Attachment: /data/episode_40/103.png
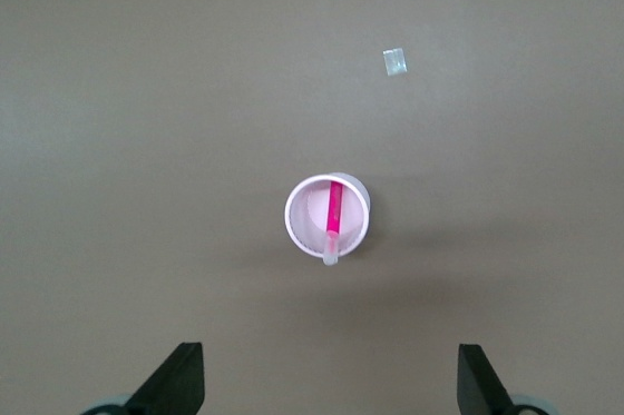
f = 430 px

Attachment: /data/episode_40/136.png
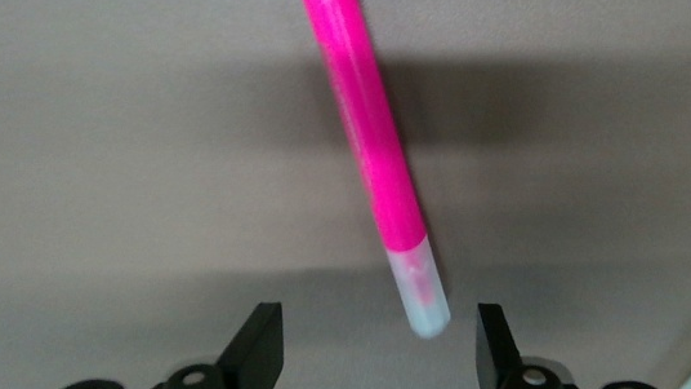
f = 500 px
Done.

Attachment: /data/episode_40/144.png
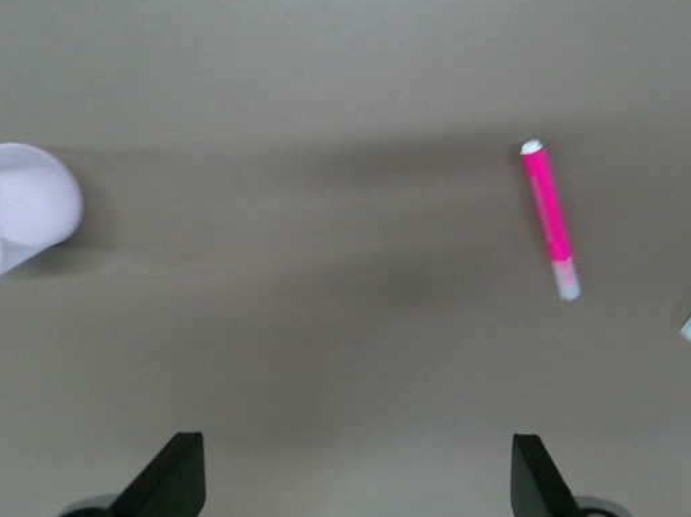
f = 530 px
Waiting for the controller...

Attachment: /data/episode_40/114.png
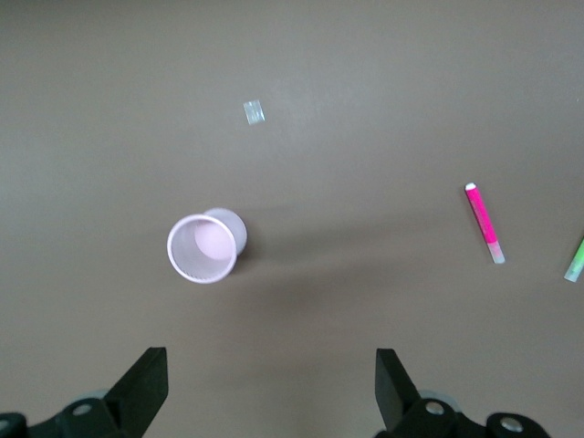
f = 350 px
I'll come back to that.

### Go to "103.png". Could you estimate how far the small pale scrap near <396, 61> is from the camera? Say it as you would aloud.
Five hundred twenty-eight millimetres.

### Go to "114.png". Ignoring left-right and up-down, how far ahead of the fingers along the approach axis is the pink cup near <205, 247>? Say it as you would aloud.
Three hundred seventy-nine millimetres.

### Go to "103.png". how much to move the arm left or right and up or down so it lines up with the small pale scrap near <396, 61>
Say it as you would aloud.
Fifty-four millimetres right, one hundred eighty-seven millimetres up.

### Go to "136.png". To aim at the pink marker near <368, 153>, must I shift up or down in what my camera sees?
Up.

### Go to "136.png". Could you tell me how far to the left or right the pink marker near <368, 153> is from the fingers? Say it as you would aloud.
Three millimetres left.

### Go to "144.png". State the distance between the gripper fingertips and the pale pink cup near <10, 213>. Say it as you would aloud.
Two hundred ninety-eight millimetres.

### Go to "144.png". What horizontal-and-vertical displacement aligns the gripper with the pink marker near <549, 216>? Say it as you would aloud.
One hundred thirty millimetres right, sixty-five millimetres up.

